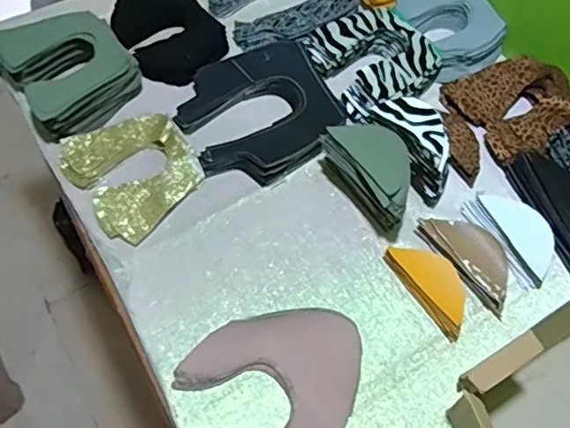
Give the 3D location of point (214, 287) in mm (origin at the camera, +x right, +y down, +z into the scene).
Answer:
(-74, 79, 627)

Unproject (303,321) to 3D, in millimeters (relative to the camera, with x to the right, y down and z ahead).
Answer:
(20, 110, 594)

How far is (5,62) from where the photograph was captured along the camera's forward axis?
0.76 meters

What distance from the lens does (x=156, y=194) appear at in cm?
67.4

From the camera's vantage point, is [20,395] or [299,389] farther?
[20,395]

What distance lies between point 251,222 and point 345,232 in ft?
0.36

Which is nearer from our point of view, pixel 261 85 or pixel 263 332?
pixel 263 332

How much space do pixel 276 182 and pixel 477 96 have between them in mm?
283

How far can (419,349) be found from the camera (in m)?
0.59

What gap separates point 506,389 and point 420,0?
533 mm

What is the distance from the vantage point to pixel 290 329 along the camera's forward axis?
0.59m

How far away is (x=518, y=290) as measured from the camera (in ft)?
1.99

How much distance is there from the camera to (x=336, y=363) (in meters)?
0.57

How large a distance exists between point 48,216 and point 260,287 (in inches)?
42.18

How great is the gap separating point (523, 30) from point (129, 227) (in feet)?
1.84

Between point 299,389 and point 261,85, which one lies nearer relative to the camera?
point 299,389

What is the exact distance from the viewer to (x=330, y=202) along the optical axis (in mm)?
669

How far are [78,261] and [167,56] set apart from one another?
787mm

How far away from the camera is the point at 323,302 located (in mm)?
611

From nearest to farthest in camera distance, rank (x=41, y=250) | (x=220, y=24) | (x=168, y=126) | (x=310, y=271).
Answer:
1. (x=310, y=271)
2. (x=168, y=126)
3. (x=220, y=24)
4. (x=41, y=250)

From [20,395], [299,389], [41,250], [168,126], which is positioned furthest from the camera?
[41,250]

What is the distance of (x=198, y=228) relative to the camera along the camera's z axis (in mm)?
665

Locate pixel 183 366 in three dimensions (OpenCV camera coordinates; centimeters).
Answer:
(-9.7, 14.7, 57.5)
